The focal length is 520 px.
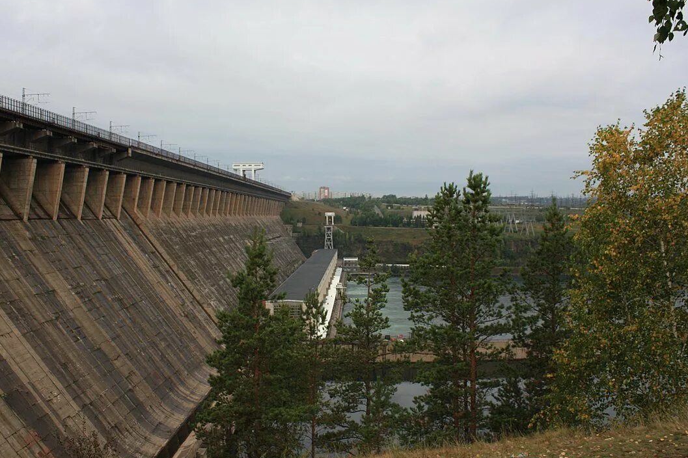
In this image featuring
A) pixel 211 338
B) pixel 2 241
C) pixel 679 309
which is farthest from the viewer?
pixel 211 338

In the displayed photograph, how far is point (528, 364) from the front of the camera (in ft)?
77.9

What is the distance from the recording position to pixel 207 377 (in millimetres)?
27561

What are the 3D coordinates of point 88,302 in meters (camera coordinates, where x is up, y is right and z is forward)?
(-3.21, -11.13, 22.11)

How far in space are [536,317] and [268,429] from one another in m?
12.5

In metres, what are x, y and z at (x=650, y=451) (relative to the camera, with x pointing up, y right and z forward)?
(-4.32, 5.93, 10.16)

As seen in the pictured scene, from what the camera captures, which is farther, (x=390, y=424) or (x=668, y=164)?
(x=390, y=424)

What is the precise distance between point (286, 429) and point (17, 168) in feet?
53.9

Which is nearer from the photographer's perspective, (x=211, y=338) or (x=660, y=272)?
(x=660, y=272)

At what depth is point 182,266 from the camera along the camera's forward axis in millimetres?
38064

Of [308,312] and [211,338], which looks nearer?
[308,312]

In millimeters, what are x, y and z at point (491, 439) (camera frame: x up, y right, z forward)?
(-8331, 5810, 20576)

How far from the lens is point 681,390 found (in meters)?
14.1

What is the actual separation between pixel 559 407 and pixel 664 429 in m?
4.48

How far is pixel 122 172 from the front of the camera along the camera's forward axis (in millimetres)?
33803

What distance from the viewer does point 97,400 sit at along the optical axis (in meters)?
18.3

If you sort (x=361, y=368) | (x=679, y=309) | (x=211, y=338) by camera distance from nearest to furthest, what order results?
1. (x=679, y=309)
2. (x=361, y=368)
3. (x=211, y=338)

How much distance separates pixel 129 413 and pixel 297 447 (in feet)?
21.5

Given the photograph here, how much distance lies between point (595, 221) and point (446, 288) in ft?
23.2

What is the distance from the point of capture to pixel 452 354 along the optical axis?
71.9 ft

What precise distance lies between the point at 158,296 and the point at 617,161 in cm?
2439

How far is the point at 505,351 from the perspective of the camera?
21877mm

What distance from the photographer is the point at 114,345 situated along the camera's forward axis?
2172cm
